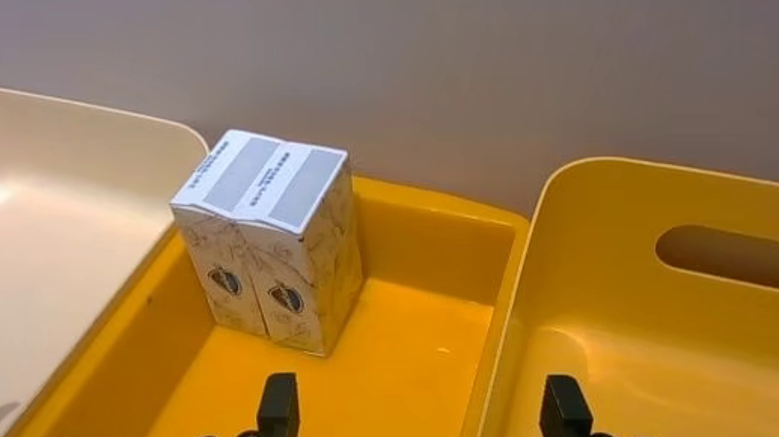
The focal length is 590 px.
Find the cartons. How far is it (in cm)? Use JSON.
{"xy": [268, 238], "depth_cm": 26.9}
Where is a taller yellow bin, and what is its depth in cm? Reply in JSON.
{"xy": [684, 365], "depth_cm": 32.3}
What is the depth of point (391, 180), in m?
0.335
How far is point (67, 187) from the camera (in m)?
0.430
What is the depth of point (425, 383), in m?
0.325
